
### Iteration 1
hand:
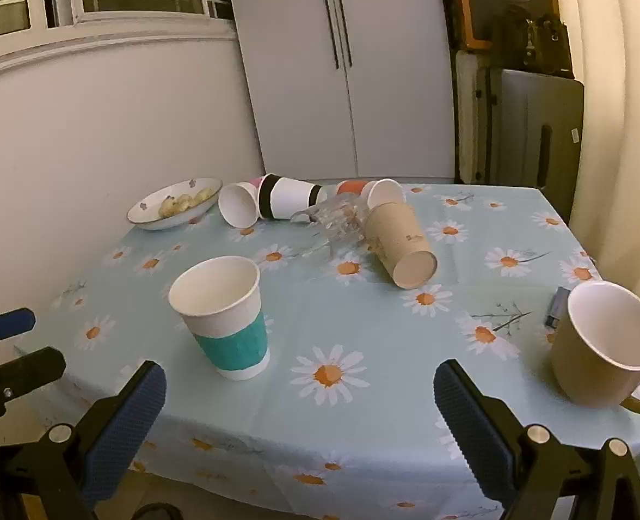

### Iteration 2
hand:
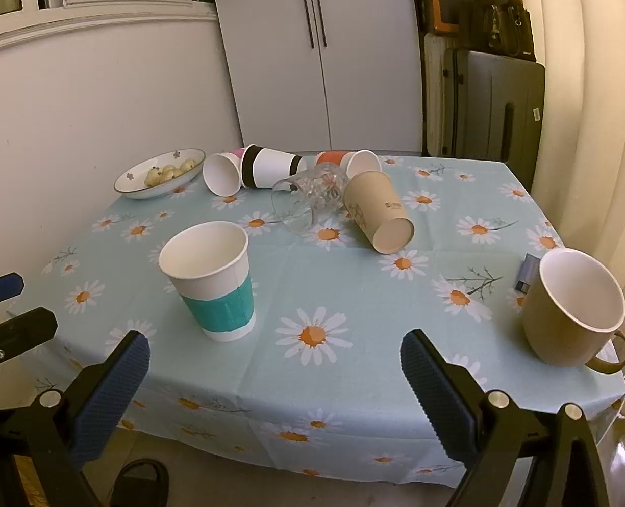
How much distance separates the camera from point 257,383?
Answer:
9.3 in.
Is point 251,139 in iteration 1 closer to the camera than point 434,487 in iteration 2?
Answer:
No.
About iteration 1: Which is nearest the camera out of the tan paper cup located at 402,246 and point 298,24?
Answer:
The tan paper cup located at 402,246.
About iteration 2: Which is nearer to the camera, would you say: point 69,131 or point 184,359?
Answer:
Point 184,359.
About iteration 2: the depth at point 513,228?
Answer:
14.5 in.
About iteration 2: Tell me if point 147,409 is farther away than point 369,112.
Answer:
No.
